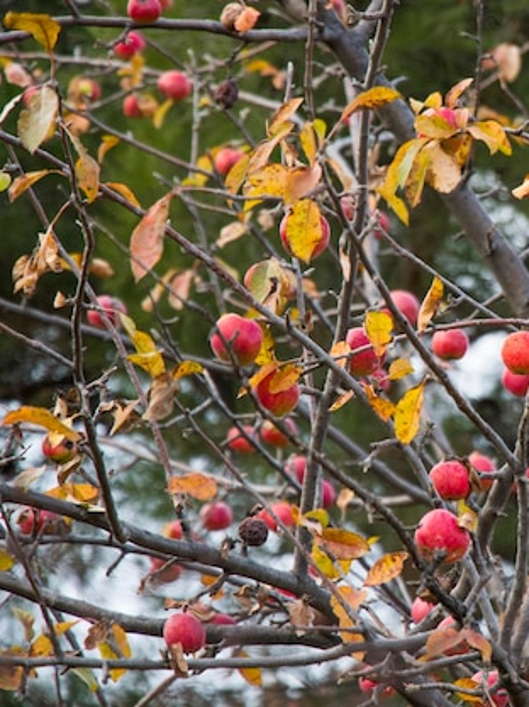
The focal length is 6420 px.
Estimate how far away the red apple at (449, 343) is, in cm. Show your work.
Opposite edges: (430, 345), (468, 345)
Real size ≈ 3.8 cm
Size in the image = 468 − 430 = 38 px
Depth = focal length × real size ÷ size in the image = 6420 × 3.8 ÷ 38 = 642.0 cm
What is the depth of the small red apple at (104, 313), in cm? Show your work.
Opposite edges: (86, 311), (126, 311)
Real size ≈ 4.0 cm
Size in the image = 126 − 86 = 40 px
Depth = focal length × real size ÷ size in the image = 6420 × 4.0 ÷ 40 = 642.0 cm
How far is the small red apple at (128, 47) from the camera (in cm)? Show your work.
Opposite edges: (118, 57), (142, 34)
Real size ≈ 3.6 cm
Size in the image = √((142 − 118)² + (57 − 34)²) = 33 px
Depth = focal length × real size ÷ size in the image = 6420 × 3.6 ÷ 33 = 700.4 cm
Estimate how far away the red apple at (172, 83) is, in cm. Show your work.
Opposite edges: (156, 85), (192, 85)
Real size ≈ 4.0 cm
Size in the image = 192 − 156 = 36 px
Depth = focal length × real size ÷ size in the image = 6420 × 4.0 ÷ 36 = 713.3 cm
